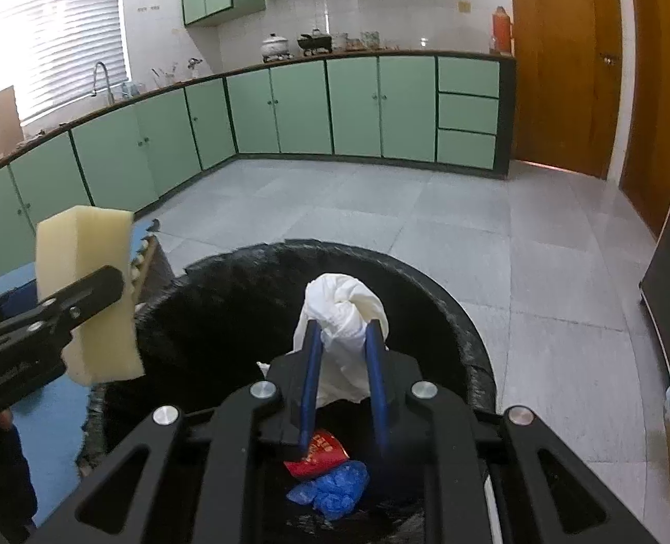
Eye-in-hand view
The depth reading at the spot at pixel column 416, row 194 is 1.58 meters.
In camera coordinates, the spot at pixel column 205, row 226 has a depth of 1.54 meters.
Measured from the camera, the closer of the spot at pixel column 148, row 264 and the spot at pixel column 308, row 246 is the spot at pixel column 308, row 246.
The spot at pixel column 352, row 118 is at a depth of 1.85 meters.
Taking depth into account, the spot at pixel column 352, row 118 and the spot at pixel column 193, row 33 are 1.81 meters apart.
